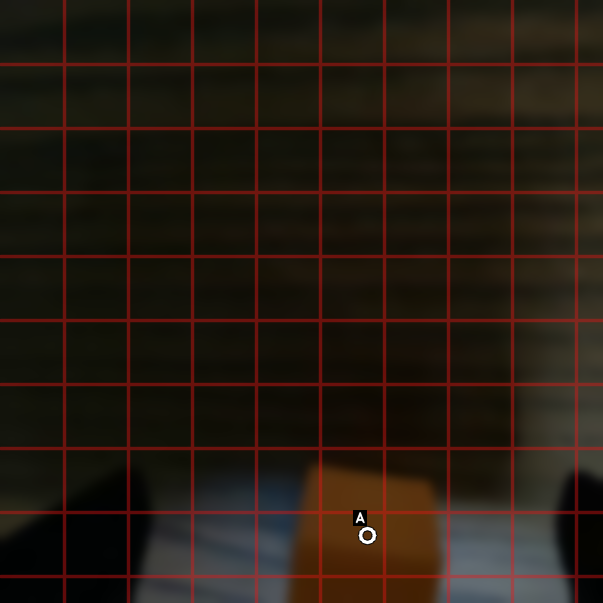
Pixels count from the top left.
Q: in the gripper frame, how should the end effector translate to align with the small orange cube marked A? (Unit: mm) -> 4 right and 1 down
